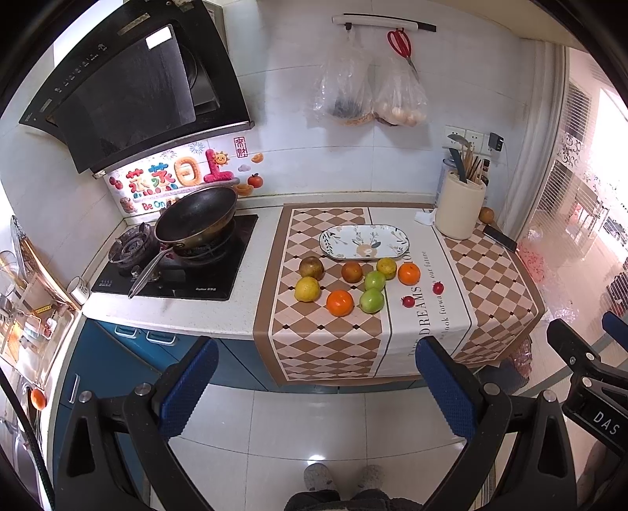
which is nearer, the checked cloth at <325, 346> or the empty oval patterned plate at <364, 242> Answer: checked cloth
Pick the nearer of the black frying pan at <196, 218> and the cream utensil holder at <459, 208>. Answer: cream utensil holder
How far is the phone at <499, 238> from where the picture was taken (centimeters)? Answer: 71.2
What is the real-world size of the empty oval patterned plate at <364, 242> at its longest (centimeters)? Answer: 28.0
